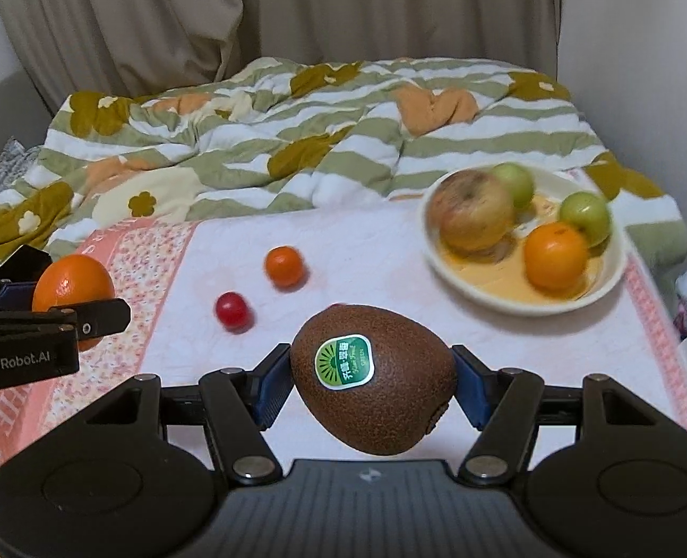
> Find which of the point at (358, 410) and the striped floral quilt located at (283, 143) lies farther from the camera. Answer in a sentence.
Of the point at (358, 410) and the striped floral quilt located at (283, 143), the more remote from the camera is the striped floral quilt located at (283, 143).
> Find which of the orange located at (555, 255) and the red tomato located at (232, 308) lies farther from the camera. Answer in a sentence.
Of the orange located at (555, 255) and the red tomato located at (232, 308), the more remote from the camera is the red tomato.
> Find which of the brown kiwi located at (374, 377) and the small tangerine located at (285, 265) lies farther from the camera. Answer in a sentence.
Of the brown kiwi located at (374, 377) and the small tangerine located at (285, 265), the more remote from the camera is the small tangerine.
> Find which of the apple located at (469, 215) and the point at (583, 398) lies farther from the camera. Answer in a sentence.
Of the apple located at (469, 215) and the point at (583, 398), the more remote from the camera is the apple located at (469, 215).
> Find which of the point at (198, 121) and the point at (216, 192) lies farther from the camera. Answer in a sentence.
Of the point at (198, 121) and the point at (216, 192), the more remote from the camera is the point at (198, 121).
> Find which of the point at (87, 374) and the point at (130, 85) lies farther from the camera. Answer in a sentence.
Of the point at (87, 374) and the point at (130, 85), the more remote from the camera is the point at (130, 85).
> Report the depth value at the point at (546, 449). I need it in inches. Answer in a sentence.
The distance between the lens and the point at (546, 449) is 9.1 inches.
